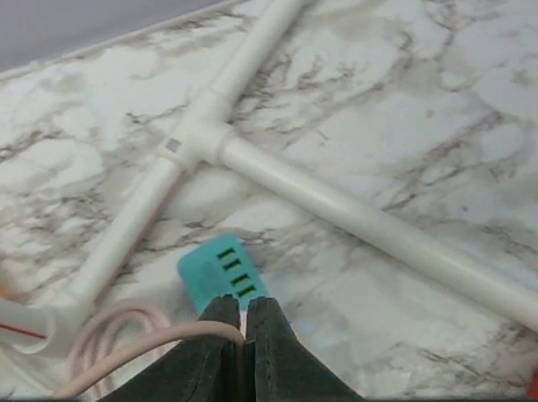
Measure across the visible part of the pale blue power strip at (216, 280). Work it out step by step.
Actual size ~ 4.9 cm
Opposite edges: (189, 295), (251, 262)
Apparent size = sqrt((251 - 189)**2 + (295 - 262)**2) = 70 px
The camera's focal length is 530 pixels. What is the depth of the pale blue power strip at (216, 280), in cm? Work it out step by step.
Distance = focal length * actual size / apparent size = 530 * 4.9 / 70 = 37.1 cm
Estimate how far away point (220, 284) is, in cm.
37.0
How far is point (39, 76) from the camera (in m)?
0.490
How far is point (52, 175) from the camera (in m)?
0.453
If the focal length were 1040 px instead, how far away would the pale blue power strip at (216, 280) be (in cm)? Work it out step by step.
Distance = focal length * actual size / apparent size = 1040 * 4.9 / 70 = 72.8 cm
